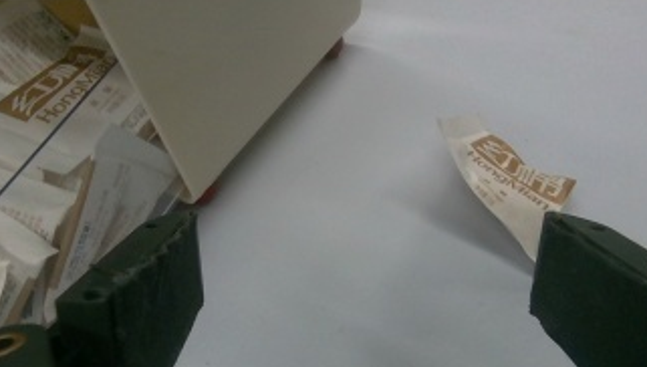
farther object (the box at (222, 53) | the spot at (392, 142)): The spot at (392, 142)
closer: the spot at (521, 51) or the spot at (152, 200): The spot at (152, 200)
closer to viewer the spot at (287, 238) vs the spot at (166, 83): The spot at (166, 83)
